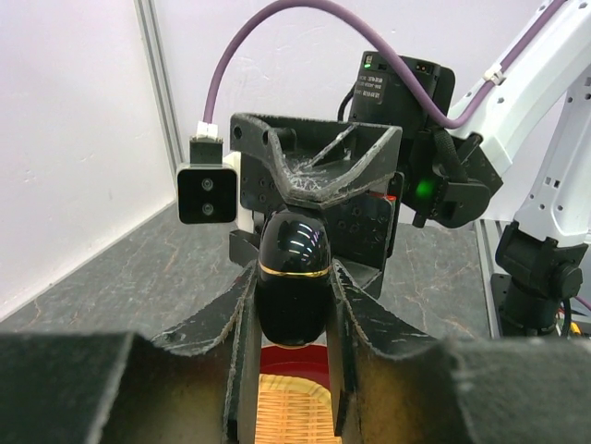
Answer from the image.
In this image, the depth of pixel column 387, row 322 is roughly 3 in.
The z-distance from the camera to pixel column 488, row 134 is 11 in.
The distance of pixel column 488, row 134 from pixel column 387, row 322 is about 10 in.
Pixel column 417, row 210 is at a depth of 12 in.
From the viewpoint of this photo, pixel column 96, row 272 is 26 in away.
Looking through the camera, pixel column 367, row 200 is about 8 in away.
Pixel column 27, row 318 appears at a camera distance of 22 in.
From the viewpoint of this photo, pixel column 39, row 328 is 21 in away.
